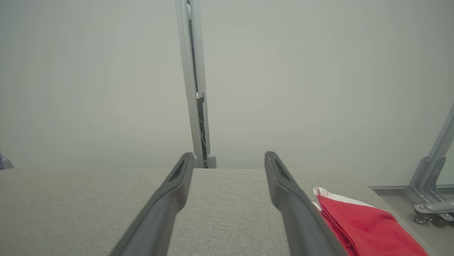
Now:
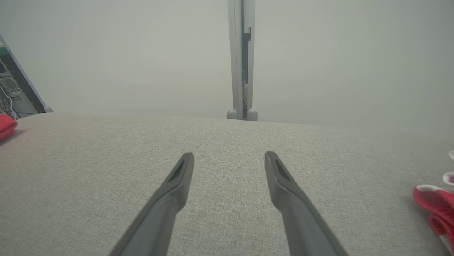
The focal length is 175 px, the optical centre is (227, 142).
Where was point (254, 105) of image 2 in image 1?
[212, 150]
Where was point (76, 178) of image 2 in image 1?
[50, 231]
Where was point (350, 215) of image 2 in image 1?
[257, 236]
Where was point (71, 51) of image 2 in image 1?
[38, 108]
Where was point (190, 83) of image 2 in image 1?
[155, 134]
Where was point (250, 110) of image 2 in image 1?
[209, 155]
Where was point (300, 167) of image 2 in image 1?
[230, 205]
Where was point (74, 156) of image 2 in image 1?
[46, 212]
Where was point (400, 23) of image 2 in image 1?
[308, 89]
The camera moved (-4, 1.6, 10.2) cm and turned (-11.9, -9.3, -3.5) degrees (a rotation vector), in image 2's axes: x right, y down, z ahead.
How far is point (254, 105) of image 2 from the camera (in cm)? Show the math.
Same point in image 1: (212, 150)
Lens distortion: small
With the camera's turn undone = (212, 150) rotated by (11.9, 9.3, 3.5) degrees = (241, 113)
Parallax in x = 241 - 254 = -13 px
Pixels from centre = 241 - 227 = 14 px
Depth = (focal length · move right - pixels from centre · move ahead) / parallax = (175 · (-4) - 14 · 10.2) / (-13) = (-700 - 142.8) / (-13) = -842.8 / (-13) = 64.8 cm
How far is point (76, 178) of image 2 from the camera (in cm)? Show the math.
Same point in image 1: (50, 231)
Lens distortion: too large to triangulate
Depth by eye ≈ 22.5 cm
